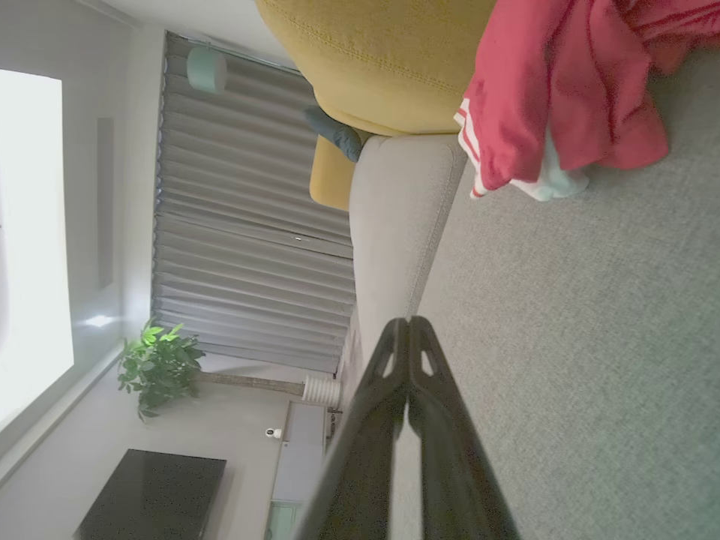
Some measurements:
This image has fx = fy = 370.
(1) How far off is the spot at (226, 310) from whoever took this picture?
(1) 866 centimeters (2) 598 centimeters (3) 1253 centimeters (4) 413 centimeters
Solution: 4
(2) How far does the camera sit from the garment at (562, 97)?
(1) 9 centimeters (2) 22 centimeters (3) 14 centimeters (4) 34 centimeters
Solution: 3
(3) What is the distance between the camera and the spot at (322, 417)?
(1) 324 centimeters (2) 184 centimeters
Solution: 1
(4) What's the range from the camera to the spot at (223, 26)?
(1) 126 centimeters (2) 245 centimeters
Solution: 2
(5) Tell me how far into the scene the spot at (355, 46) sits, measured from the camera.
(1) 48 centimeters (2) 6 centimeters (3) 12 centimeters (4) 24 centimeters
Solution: 1
